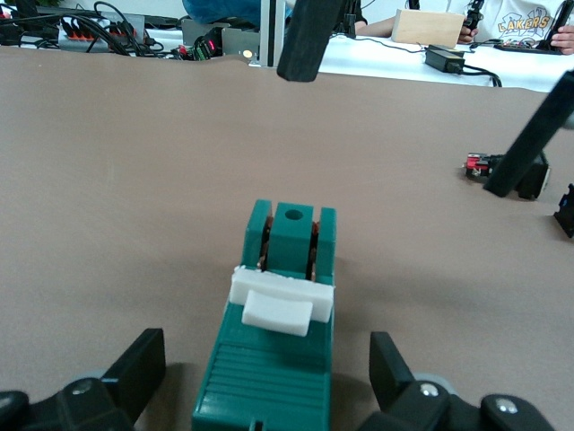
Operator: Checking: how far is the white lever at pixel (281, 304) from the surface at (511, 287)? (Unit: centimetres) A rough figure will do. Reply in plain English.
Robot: distance from the white lever at pixel (281, 304) to the surface at (511, 287) is roughly 16 cm
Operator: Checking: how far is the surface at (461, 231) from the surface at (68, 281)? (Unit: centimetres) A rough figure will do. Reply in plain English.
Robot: distance from the surface at (461, 231) to the surface at (68, 281) is roughly 25 cm
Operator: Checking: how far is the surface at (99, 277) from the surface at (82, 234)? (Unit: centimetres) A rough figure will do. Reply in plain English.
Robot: distance from the surface at (99, 277) to the surface at (82, 234) is roughly 4 cm
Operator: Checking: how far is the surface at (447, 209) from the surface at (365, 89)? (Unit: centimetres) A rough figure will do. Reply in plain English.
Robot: distance from the surface at (447, 209) to the surface at (365, 89) is roughly 35 cm
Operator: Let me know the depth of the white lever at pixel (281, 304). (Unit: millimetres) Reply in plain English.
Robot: The estimated depth of the white lever at pixel (281, 304) from the camera is 122 mm.
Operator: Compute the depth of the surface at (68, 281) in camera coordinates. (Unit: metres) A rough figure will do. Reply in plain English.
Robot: The distance between the lens and the surface at (68, 281) is 0.18 m.
